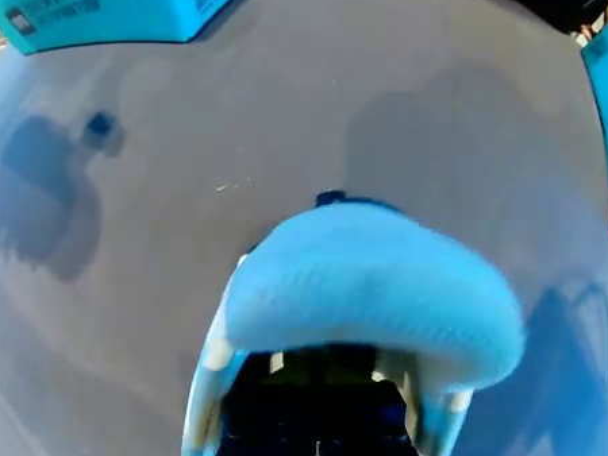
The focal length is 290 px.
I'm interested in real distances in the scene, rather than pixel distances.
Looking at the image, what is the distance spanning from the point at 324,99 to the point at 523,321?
0.631ft

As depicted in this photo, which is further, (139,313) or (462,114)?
(462,114)

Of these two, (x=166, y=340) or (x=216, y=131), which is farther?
(x=216, y=131)

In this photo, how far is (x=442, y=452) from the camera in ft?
0.168

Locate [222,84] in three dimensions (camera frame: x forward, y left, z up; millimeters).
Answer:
(165, 54, 95)

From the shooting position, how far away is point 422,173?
15.4 cm

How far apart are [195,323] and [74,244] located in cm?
10.5

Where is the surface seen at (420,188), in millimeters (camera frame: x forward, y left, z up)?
(152, -66, 24)

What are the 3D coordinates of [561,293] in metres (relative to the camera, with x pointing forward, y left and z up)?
(0.140, -0.188, -0.044)

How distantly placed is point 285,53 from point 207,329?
181 millimetres

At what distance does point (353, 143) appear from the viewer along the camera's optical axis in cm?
15.6

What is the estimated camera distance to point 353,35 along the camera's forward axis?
0.174 meters

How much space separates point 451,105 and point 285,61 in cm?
11.6

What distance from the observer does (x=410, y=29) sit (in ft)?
0.584

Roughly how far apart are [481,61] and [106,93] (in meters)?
0.305

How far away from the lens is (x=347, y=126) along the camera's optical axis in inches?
6.24

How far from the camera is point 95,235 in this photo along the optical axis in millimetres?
146

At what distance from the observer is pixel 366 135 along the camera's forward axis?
15.8 centimetres

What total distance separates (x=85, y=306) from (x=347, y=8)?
290 mm

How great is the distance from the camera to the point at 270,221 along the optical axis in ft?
0.485
